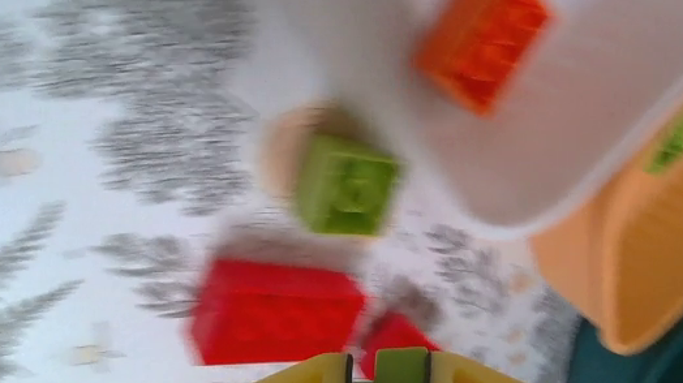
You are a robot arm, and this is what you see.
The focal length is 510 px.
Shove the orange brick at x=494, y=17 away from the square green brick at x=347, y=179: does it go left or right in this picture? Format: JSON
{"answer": "right"}
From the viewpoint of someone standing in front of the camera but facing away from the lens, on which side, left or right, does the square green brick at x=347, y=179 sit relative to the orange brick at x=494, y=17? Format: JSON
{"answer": "left"}
